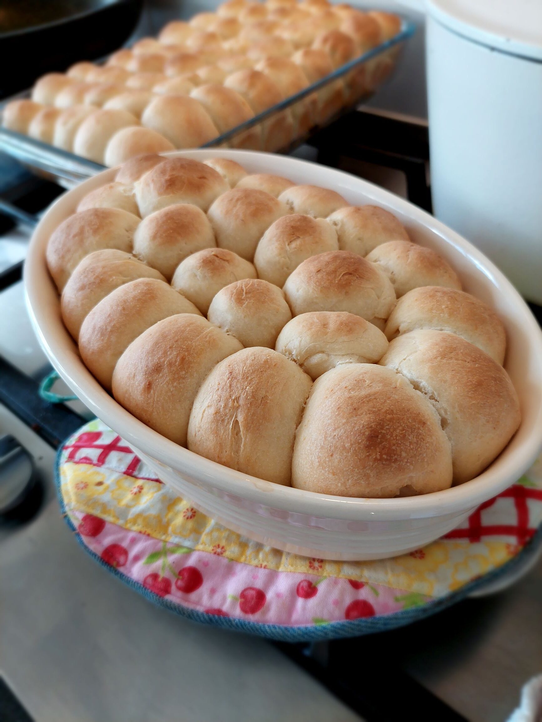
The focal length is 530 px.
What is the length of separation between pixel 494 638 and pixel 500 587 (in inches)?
1.4

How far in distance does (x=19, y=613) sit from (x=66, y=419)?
17 centimetres

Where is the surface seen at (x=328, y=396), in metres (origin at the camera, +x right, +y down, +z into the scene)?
(0.03, 0.02, 0.32)

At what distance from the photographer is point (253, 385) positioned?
0.33 metres

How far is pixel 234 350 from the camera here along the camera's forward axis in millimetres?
367

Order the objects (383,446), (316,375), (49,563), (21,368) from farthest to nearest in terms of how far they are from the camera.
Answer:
(21,368) → (49,563) → (316,375) → (383,446)

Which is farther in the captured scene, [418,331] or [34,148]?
[34,148]

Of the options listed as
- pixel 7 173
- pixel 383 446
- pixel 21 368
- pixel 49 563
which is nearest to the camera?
pixel 383 446

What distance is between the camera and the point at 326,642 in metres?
0.38

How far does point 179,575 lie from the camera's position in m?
0.40

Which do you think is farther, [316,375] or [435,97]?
[435,97]

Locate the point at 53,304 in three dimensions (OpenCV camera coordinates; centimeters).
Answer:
(-18, -5, 44)

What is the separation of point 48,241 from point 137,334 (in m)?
0.16

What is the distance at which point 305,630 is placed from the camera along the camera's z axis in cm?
36

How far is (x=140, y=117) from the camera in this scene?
2.47ft

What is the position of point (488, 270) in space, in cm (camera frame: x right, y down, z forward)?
(17, -7, 42)

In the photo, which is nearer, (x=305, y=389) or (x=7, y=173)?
(x=305, y=389)

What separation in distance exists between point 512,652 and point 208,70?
84 centimetres

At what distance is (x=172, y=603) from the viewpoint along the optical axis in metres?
0.39

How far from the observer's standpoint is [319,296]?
0.38 meters

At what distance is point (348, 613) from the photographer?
0.36 meters

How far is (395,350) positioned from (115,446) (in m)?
0.27

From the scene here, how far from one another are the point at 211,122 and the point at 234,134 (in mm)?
66
